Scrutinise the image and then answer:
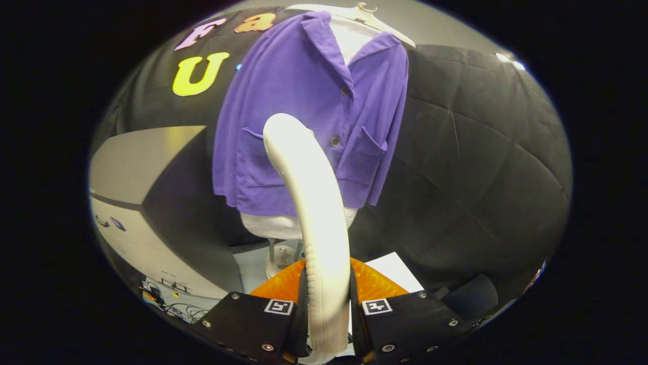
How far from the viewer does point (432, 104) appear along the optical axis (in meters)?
0.484

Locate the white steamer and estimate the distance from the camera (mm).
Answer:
(309, 203), 109 mm

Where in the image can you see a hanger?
[364, 15]

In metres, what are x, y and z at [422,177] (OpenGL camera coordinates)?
(0.372, 0.054, -0.581)

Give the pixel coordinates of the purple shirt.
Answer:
(304, 91)

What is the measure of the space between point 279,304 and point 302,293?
0.073ft

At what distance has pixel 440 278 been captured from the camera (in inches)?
19.23

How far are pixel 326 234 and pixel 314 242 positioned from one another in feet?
0.034

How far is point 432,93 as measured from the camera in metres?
0.465

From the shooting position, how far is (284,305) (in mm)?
62

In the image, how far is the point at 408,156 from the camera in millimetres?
630

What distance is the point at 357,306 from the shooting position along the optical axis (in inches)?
2.65

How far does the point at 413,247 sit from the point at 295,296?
714mm

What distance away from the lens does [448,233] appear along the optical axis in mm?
488

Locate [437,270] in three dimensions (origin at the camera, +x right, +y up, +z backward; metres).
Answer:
(0.463, -0.398, -0.508)

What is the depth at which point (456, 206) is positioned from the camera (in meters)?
0.462

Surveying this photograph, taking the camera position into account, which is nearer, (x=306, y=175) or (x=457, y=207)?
(x=306, y=175)

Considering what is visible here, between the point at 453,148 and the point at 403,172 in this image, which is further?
the point at 403,172

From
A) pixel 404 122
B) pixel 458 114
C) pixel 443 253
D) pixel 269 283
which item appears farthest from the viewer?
pixel 404 122

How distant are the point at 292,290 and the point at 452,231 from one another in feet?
2.061
